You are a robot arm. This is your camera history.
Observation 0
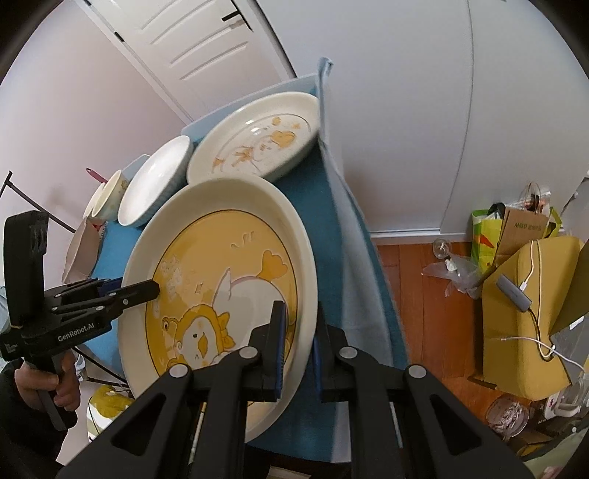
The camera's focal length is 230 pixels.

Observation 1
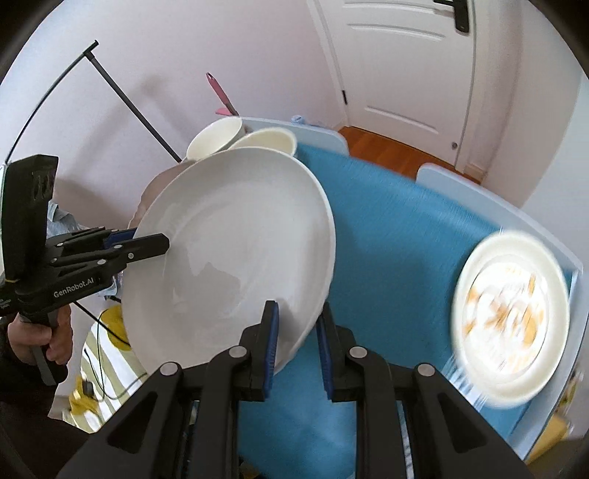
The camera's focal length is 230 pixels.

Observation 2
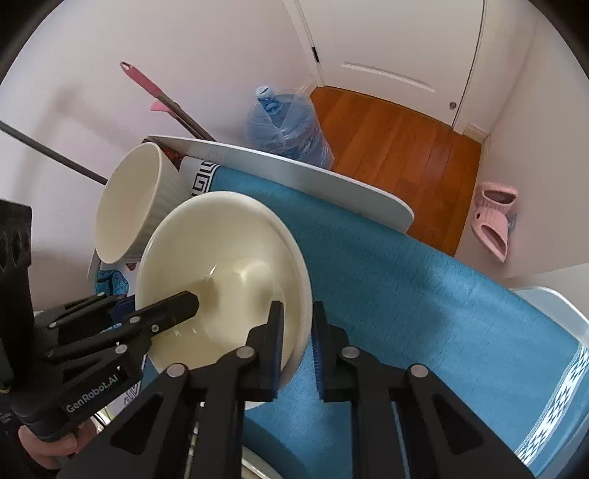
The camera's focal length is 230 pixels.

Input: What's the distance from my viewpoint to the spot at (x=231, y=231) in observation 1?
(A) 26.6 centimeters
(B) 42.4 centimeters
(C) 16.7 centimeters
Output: (C) 16.7 centimeters
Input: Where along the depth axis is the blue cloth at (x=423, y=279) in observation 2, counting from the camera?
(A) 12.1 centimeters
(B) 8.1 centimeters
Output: (A) 12.1 centimeters
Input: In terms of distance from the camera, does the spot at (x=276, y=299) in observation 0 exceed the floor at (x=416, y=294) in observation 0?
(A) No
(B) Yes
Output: (A) No
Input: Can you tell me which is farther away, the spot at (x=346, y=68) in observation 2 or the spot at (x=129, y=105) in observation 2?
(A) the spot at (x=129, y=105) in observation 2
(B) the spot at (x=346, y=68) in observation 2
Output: (B) the spot at (x=346, y=68) in observation 2
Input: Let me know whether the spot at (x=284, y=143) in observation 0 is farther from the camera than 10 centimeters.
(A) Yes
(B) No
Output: (A) Yes
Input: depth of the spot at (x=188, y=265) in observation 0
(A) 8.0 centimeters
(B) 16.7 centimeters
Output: (B) 16.7 centimeters
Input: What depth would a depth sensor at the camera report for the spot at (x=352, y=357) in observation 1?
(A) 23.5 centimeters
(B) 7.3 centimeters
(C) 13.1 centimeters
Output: (B) 7.3 centimeters
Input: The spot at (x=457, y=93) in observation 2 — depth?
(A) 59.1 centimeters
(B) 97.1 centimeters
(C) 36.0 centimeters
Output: (A) 59.1 centimeters
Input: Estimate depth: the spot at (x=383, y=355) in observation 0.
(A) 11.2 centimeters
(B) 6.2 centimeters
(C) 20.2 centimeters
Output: (A) 11.2 centimeters
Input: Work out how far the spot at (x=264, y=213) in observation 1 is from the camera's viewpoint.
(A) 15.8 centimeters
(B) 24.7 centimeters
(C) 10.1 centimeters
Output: (A) 15.8 centimeters
